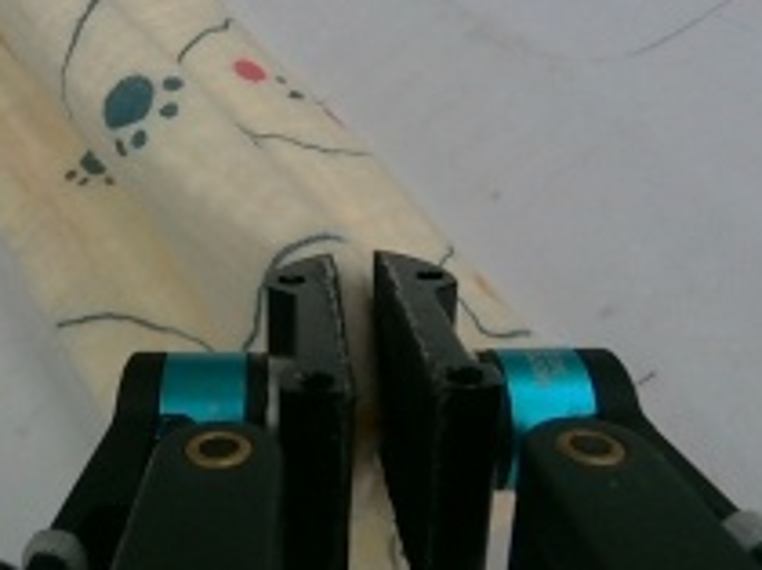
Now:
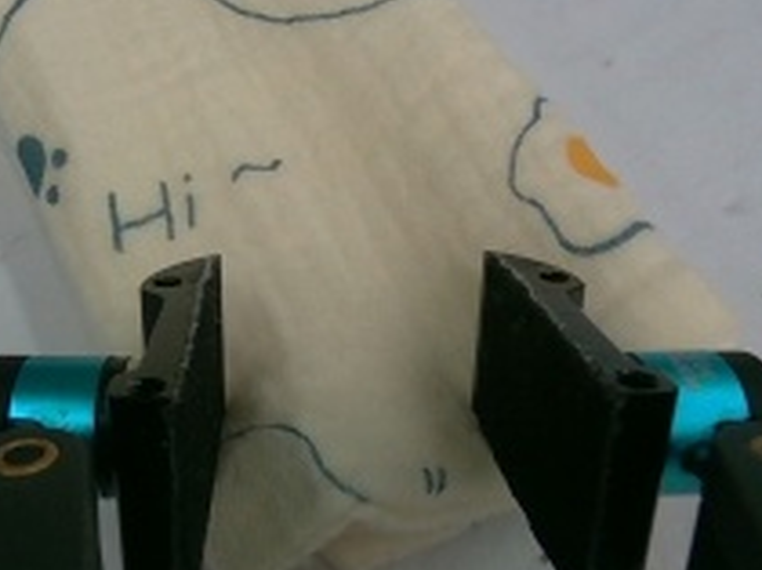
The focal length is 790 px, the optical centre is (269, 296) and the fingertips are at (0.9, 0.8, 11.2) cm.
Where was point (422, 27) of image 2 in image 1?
[351, 182]
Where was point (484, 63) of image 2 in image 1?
[398, 212]
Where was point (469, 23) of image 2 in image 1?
[386, 181]
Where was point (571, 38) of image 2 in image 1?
[464, 178]
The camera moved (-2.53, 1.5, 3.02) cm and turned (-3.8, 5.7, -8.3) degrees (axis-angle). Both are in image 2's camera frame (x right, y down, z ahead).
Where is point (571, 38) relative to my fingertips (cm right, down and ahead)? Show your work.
In image 1: (464, 178)
Lens distortion: small
With the camera's turn undone = (464, 178) rotated by (3.8, -5.7, 8.3) degrees = (403, 151)
Disparity in x = 403 - 571 = -168 px
Pixels from centre = 403 - 269 = 134 px
Depth = (focal length * move right - pixels from centre * move ahead) / disparity = (790 * (-2.53) - 134 * 3.02) / (-168) = (-1998.7 - 404.68) / (-168) = -2403.38 / (-168) = 14.3 cm
Right of the camera = (x - centre x) * depth / focal length = (571 - 269) * 14.3 / 790 = 5.5 cm
Down from the camera = (y - centre y) * depth / focal length = (38 - 296) * 14.3 / 790 = -4.7 cm
Offset = (right, down, depth) - fingertips = (5.5, -4.7, 14.3) - (0.9, 0.8, 11.2) = (4.6, -5.5, 3.1) cm
Would closing now pinch that exact spot? no
